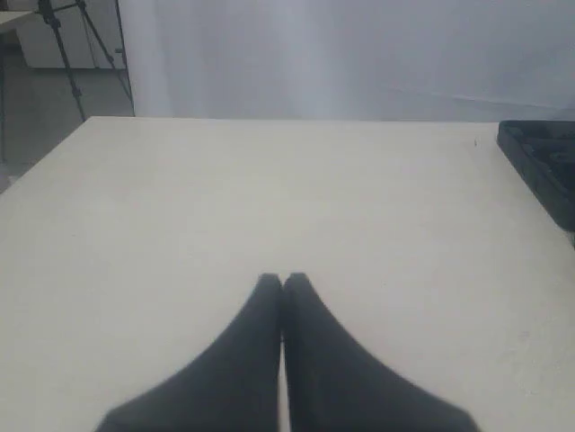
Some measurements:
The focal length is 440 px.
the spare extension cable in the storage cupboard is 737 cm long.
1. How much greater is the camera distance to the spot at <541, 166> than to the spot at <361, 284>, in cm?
10.4 cm
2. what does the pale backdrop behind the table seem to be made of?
fabric or plastic sheeting
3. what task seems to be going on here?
nothing clear, the gripper's just over a mostly empty table
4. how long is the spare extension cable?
the spare extension cable is 737 cm long.
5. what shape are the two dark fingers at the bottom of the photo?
they're like wedges that narrow to points at the top.
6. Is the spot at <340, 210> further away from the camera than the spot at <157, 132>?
no
